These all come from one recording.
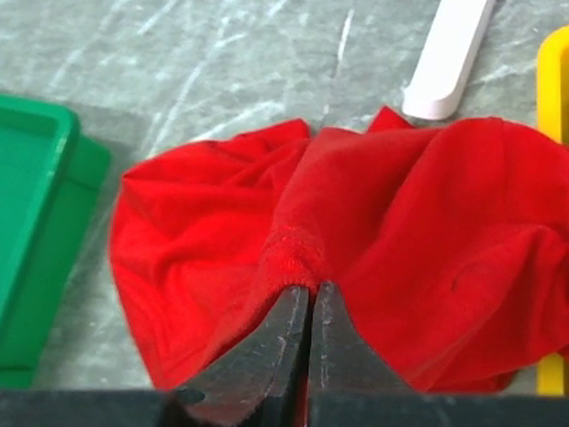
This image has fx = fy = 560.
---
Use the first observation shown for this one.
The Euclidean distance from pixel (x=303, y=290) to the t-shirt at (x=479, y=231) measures 11 cm.
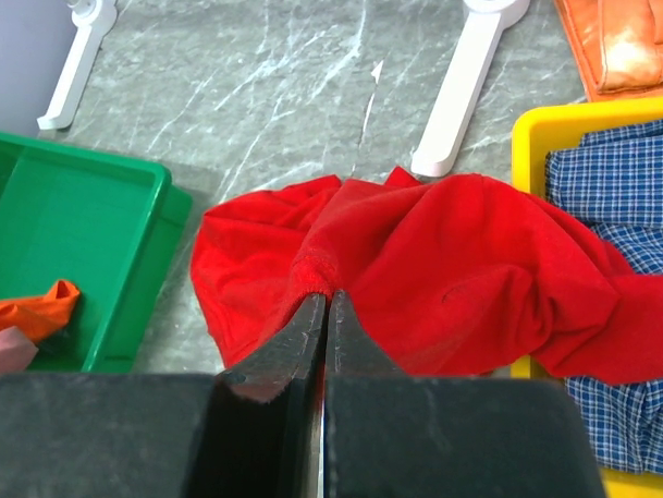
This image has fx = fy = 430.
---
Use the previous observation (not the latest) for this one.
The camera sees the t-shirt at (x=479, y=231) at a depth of 22 cm.
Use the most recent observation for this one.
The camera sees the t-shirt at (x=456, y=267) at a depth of 24 cm.
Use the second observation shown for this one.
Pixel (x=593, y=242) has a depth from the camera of 24 cm.
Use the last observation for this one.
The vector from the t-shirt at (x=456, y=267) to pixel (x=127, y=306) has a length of 33 cm.
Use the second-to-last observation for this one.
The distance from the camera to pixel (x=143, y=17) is 50 cm.
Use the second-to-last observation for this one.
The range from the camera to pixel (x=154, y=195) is 36 cm.
